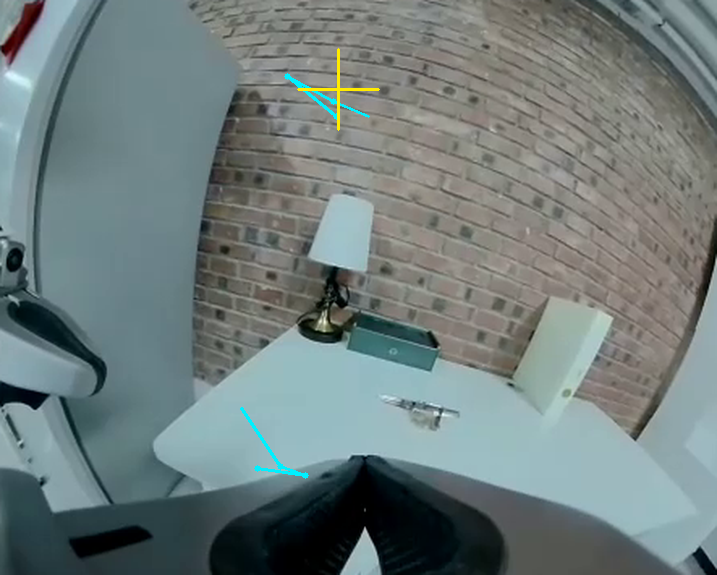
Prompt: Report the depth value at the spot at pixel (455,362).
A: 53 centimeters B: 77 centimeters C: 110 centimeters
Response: B: 77 centimeters

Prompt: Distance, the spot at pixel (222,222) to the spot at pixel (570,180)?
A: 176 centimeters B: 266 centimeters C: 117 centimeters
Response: C: 117 centimeters

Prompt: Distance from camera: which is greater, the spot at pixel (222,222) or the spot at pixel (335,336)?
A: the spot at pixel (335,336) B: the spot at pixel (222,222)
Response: B: the spot at pixel (222,222)

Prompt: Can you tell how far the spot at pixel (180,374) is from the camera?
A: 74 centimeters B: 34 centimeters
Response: A: 74 centimeters

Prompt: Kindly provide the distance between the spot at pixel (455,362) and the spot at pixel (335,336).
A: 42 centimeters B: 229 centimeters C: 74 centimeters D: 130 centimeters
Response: A: 42 centimeters

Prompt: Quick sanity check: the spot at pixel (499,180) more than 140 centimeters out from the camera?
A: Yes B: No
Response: B: No

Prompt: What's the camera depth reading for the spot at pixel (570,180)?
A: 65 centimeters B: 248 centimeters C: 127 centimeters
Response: A: 65 centimeters

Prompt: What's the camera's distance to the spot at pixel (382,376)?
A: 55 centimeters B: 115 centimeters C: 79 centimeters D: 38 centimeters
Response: A: 55 centimeters

